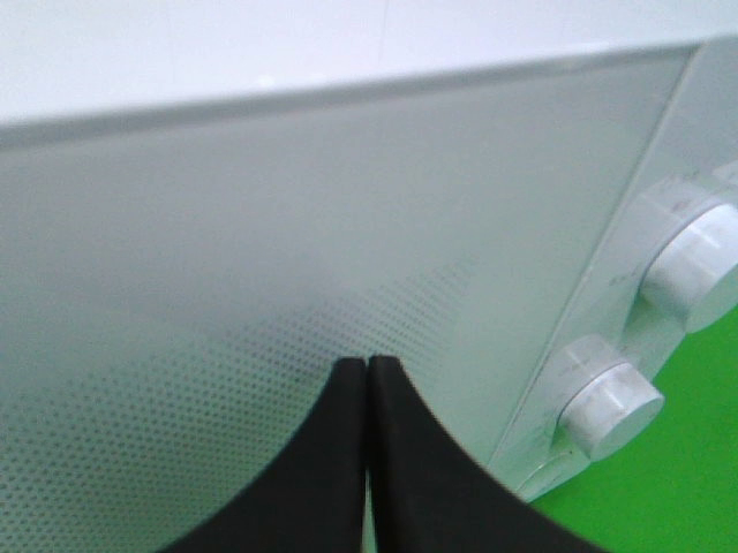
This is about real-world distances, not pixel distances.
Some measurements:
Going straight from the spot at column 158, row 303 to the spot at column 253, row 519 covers 0.046 m.
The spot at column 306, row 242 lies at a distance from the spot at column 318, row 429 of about 0.036 m.
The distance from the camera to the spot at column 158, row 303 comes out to 0.099 m.
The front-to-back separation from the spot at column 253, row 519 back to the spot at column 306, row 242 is 0.044 m.
